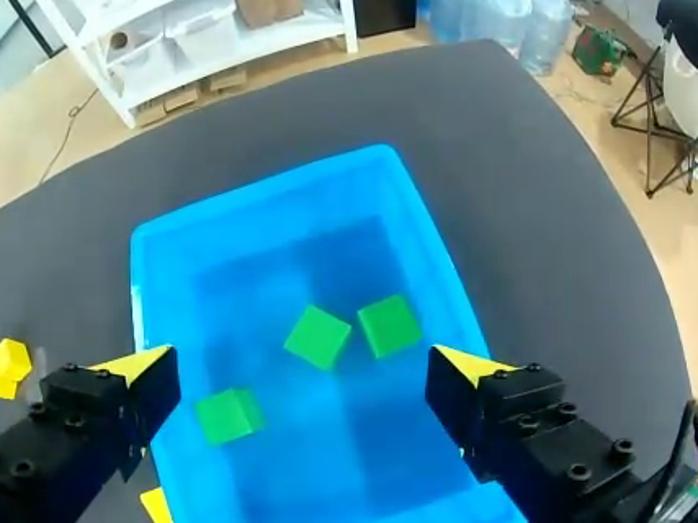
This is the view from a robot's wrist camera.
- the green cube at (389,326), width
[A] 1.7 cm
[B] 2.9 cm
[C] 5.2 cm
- [B]
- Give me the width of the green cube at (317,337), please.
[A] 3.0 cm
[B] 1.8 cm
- [A]
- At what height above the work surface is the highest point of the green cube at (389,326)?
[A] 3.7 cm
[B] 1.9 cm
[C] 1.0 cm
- [A]
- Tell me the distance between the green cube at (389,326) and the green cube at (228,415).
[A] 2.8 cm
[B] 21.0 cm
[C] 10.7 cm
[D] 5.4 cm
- [C]
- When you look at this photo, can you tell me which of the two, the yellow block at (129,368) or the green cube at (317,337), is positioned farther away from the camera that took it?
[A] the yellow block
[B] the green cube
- [B]
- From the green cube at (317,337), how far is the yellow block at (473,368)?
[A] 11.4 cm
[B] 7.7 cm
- [A]
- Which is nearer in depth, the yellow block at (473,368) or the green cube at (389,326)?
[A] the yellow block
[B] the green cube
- [A]
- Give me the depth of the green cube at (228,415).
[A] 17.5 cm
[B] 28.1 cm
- [A]
